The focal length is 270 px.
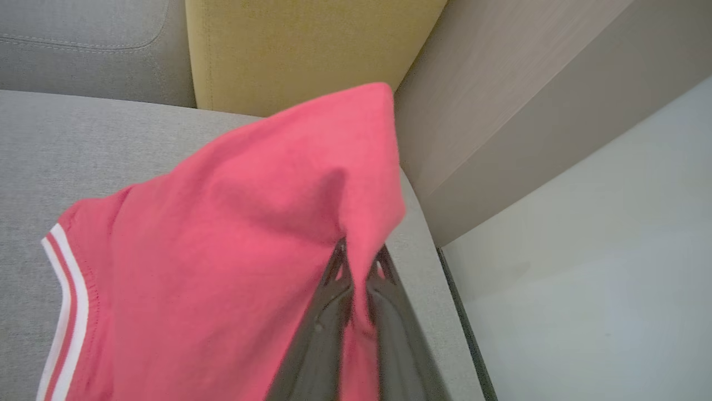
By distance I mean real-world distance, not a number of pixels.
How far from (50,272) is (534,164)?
463 mm

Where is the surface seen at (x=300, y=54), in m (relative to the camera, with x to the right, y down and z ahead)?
(-0.069, -0.208, 0.337)

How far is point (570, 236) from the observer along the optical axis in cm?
33.9

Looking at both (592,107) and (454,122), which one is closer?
(592,107)

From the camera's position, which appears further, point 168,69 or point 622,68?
point 168,69

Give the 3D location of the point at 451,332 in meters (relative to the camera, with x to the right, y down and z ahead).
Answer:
(0.106, 0.122, 0.303)

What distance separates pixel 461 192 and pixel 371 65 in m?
0.22

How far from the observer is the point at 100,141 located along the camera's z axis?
0.809 feet

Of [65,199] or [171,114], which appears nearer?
[65,199]

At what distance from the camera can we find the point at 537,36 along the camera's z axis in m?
0.27

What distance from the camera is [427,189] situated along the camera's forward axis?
0.43 metres

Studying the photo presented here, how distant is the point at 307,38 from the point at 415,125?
19.8 centimetres

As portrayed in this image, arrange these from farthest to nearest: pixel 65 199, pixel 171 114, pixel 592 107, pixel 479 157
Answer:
pixel 479 157 → pixel 171 114 → pixel 592 107 → pixel 65 199

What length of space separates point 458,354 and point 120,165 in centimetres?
38.0

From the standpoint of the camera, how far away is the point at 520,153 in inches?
12.73

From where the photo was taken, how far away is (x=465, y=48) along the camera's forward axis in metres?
0.34

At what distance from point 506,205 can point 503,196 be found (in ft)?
0.06

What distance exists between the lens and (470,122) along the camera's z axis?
1.139ft

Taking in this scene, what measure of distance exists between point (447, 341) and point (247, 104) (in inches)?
15.88

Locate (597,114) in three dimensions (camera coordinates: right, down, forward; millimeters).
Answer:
(241, -108, 265)

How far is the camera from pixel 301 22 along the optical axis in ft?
1.00

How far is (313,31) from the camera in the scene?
1.040 ft

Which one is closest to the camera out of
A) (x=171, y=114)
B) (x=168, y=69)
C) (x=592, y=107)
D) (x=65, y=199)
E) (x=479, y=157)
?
(x=65, y=199)
